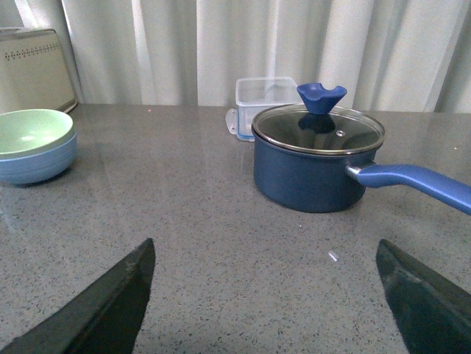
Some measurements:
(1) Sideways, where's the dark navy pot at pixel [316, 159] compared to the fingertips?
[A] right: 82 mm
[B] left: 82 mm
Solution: A
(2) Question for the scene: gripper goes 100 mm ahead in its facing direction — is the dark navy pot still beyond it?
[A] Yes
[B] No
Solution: A
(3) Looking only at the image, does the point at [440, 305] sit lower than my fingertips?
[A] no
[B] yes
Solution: B
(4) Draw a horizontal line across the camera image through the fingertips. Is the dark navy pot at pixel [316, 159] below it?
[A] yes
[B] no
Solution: B
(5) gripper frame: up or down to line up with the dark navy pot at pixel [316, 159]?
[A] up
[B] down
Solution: B
